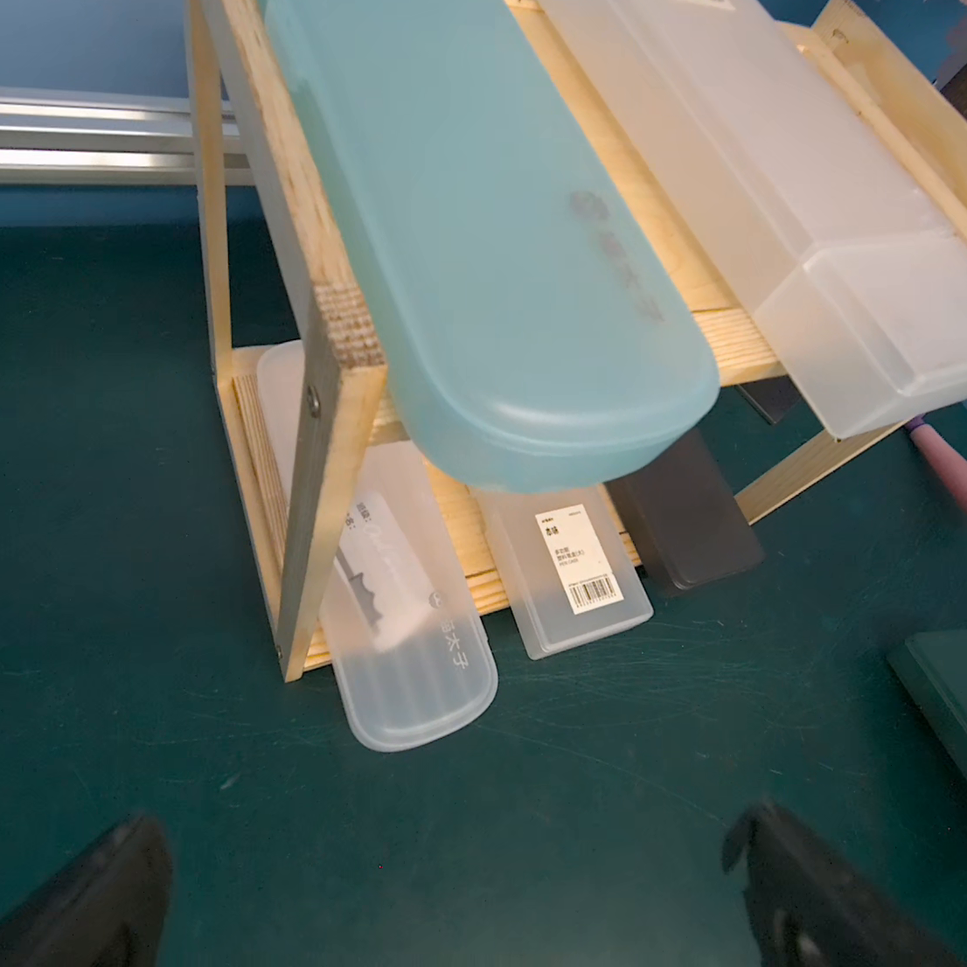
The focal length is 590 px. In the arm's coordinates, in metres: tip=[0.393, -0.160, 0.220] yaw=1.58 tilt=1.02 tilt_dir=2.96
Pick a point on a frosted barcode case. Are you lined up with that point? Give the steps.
Frosted barcode case: pixel (563, 561)
Spot straight below the gripper: (325, 829)
Error right in the image ≈ 0.105 m
Error up in the image ≈ 0.112 m
Image right, in the arm's axes = (cos(yaw), sin(yaw)) = (cos(1.58), sin(1.58)) = (-0.009, 1.000)
Image up, in the arm's axes = (-sin(yaw), cos(yaw)) = (-1.000, -0.009)
Move = error right × image right + error up × image up = 0.105 × (-0.009, 1.000) + 0.112 × (-1.000, -0.009) = (-0.113, 0.104) m
Goal = tip + move = (0.393, -0.160) + (-0.113, 0.104) = (0.280, -0.056) m
Length of the move = √((-0.113)² + 0.104²) = 0.154 m
Lined up (within 0.02 m)? 0.154 ≥ 0.02, so no
